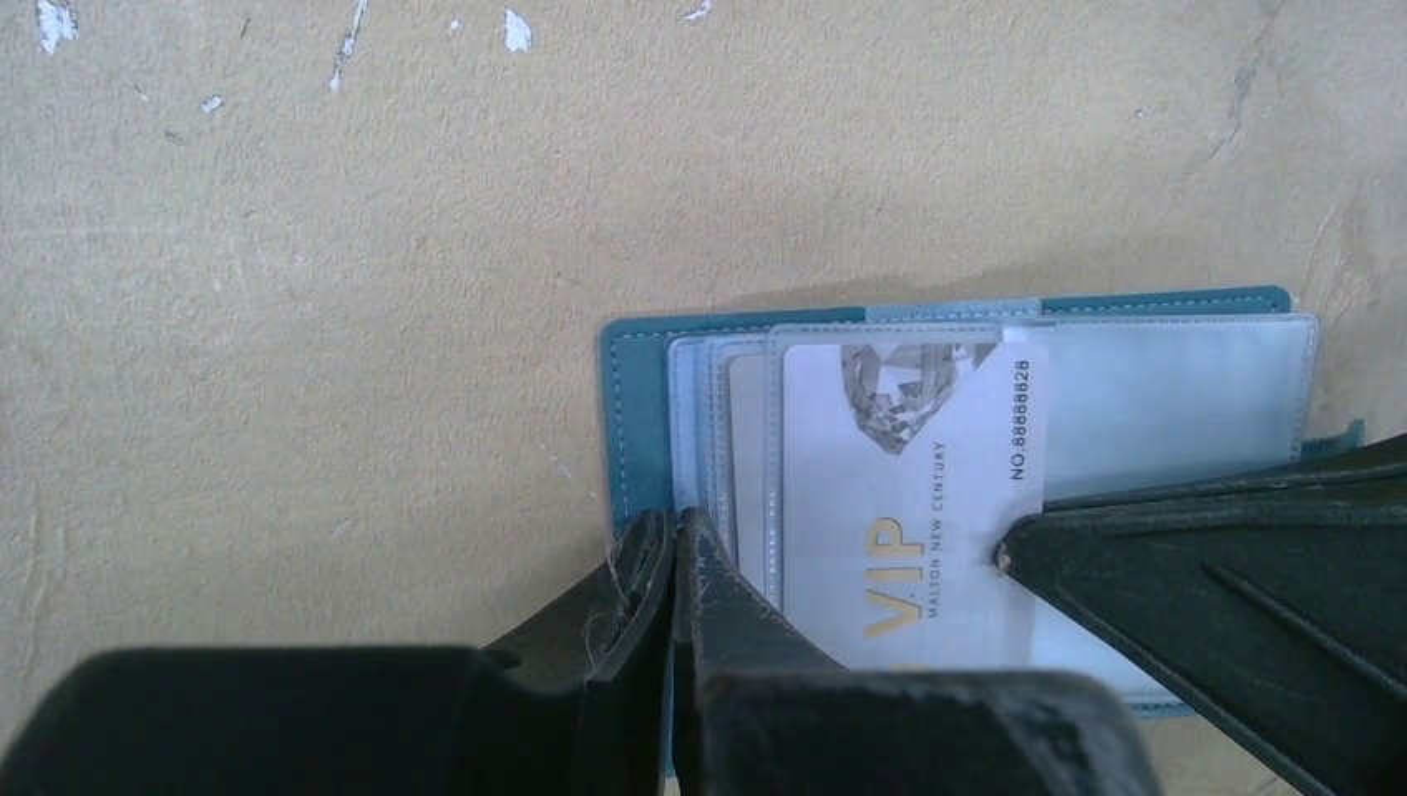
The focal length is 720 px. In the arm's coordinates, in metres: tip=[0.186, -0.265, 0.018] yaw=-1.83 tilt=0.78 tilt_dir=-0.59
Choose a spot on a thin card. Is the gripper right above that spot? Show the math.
Thin card: pixel (911, 415)
Going straight down, the gripper lands at: (666, 515)
Error right in the image ~ 0.046 m
Error up in the image ~ 0.023 m
Image right, in the arm's axes = (cos(yaw), sin(yaw)) = (cos(-1.83), sin(-1.83)) = (-0.256, -0.967)
Image up, in the arm's axes = (-sin(yaw), cos(yaw)) = (0.967, -0.256)
Move = error right * image right + error up * image up = 0.046 * (-0.256, -0.967) + 0.023 * (0.967, -0.256) = (0.010, -0.050) m
Goal = tip + move = (0.186, -0.265) + (0.010, -0.050) = (0.196, -0.315) m
Distance to move = sqrt(0.010**2 + (-0.050)**2) = 0.051 m
Lined up (within 0.02 m)? 0.051 >= 0.02, so no
